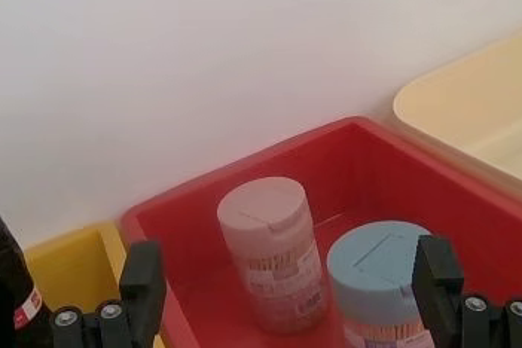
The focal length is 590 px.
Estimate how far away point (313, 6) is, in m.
0.384
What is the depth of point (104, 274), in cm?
37.2
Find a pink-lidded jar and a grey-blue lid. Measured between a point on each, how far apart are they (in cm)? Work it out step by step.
Pink-lidded jar: pixel (271, 253), depth ≈ 31.1 cm
Grey-blue lid: pixel (381, 313), depth ≈ 24.5 cm
Difference across the image ≈ 5.0 cm
Depth difference = 31.1 - 24.5 = 6.6 cm
Total distance = √(difference across the image² + depth difference²) = √(5.0² + 6.6²) = 8.3 cm
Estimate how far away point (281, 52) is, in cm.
38.5
